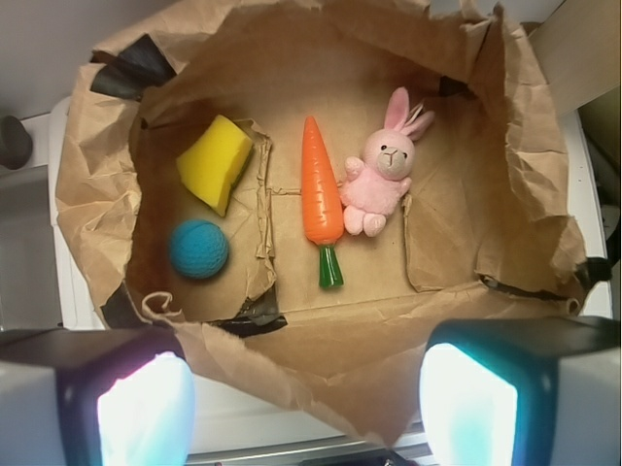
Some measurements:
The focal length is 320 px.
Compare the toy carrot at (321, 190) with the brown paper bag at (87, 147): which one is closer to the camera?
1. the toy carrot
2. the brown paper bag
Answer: 2.
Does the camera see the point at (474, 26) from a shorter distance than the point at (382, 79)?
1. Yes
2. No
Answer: 1.
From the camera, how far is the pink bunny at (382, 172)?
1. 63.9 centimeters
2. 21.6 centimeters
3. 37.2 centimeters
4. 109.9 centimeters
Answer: 2.
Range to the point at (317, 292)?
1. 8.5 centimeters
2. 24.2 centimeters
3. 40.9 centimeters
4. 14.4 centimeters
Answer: 2.
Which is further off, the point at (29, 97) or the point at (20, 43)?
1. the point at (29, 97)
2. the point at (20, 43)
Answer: 1.
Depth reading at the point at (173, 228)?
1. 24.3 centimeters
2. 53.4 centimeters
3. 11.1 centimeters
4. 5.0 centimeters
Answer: 1.
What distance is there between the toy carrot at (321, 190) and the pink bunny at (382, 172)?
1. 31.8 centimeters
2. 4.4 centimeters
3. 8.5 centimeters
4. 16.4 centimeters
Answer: 2.
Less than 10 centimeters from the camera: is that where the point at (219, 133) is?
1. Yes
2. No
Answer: 2.
